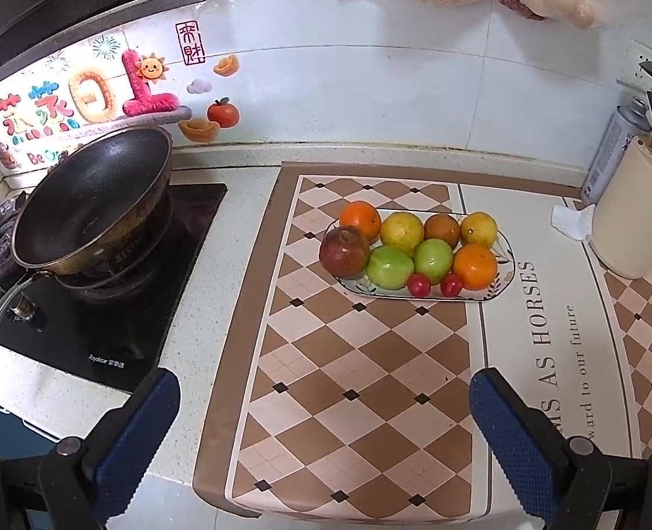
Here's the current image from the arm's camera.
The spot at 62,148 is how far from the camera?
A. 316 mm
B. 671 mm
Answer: B
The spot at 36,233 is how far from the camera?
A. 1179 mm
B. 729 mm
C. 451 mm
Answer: C
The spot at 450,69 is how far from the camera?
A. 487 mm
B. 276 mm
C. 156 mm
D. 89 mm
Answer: A
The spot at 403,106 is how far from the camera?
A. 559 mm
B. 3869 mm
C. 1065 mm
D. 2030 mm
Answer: A
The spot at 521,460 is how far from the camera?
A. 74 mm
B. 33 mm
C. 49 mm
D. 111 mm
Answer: A
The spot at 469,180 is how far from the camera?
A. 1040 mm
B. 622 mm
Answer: B
